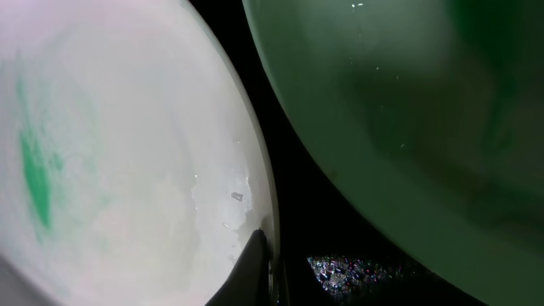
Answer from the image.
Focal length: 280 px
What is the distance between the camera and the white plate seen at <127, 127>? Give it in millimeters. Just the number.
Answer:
101
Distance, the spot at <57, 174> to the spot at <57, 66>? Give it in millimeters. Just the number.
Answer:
46
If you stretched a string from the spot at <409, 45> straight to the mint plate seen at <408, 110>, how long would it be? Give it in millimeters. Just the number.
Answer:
16
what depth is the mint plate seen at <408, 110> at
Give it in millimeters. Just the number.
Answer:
69
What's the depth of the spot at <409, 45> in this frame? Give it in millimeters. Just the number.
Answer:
65
